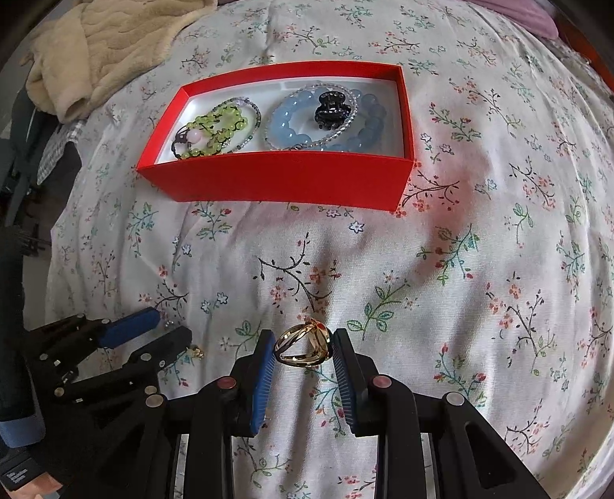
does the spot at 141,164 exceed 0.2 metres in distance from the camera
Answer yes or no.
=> no
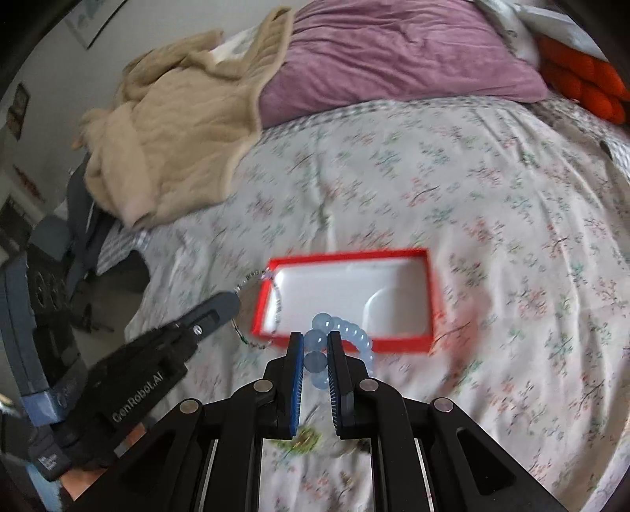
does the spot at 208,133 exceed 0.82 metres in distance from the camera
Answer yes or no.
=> no
